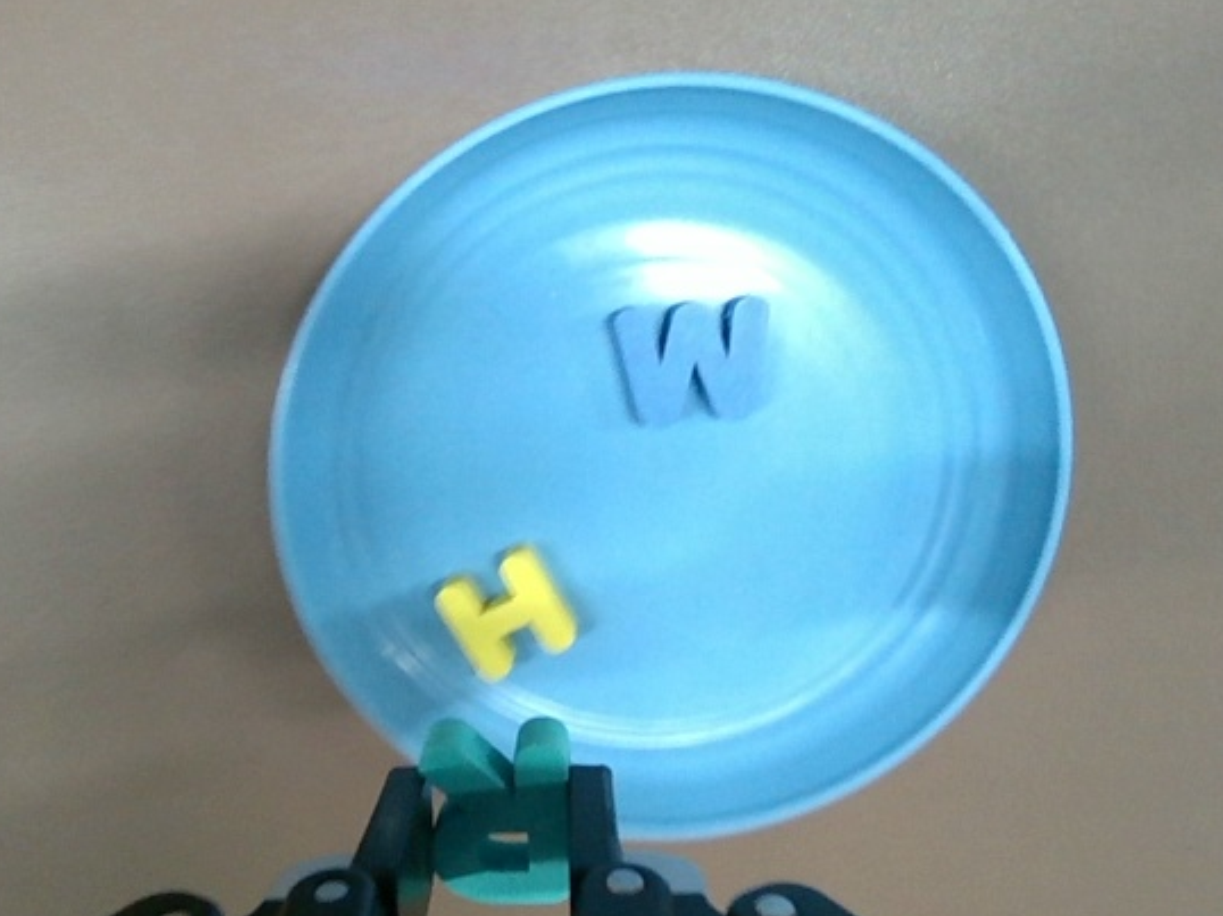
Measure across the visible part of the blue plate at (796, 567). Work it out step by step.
Physical size ≈ 19.4 cm
Opposite edges: (309, 314), (1043, 579)
Apparent size = √((1043 − 309)² + (579 − 314)²) = 780 px
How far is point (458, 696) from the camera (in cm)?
24.8
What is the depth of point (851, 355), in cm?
22.7
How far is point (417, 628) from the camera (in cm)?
24.3
